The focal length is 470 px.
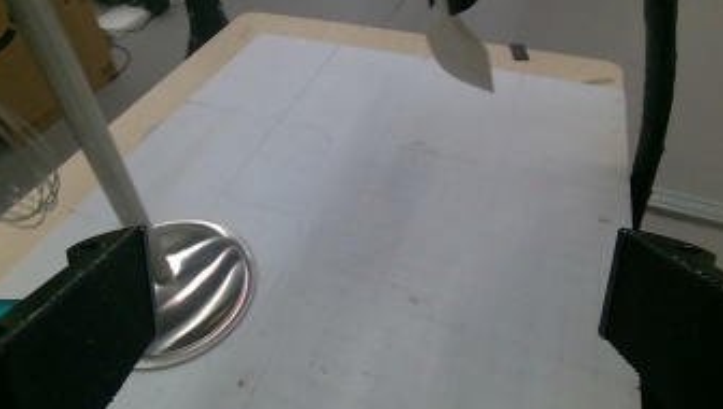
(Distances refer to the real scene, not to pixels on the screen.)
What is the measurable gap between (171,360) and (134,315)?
0.28 m

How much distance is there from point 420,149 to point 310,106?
0.487 feet

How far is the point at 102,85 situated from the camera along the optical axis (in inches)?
70.01

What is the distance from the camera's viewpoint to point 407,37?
71.6cm

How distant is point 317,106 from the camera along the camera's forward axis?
563mm

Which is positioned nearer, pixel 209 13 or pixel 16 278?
pixel 16 278

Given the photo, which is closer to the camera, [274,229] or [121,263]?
[121,263]

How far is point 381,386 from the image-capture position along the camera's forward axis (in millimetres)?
323

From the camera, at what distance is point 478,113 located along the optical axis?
1.815 feet

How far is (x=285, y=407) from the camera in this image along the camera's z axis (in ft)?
1.02

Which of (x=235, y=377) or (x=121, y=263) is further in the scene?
(x=235, y=377)

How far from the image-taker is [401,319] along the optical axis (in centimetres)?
36.1

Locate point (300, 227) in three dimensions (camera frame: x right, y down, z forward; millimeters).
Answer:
(-57, 21, 426)

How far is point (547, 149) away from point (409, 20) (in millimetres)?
1788

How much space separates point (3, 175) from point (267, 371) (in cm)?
150.7

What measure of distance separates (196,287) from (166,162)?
0.598 ft

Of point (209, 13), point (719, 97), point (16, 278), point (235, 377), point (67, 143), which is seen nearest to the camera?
point (235, 377)

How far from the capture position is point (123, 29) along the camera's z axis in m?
2.06

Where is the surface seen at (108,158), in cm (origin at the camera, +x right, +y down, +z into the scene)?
(-15.5, -2.8, 27.6)

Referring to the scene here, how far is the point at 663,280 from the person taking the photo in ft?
0.27

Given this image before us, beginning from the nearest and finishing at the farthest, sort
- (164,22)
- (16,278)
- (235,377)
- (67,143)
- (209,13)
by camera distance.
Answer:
(235,377)
(16,278)
(209,13)
(67,143)
(164,22)

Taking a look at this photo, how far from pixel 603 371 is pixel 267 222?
292 mm

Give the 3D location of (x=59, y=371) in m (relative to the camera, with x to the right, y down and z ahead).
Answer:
(-0.044, 0.024, 0.063)
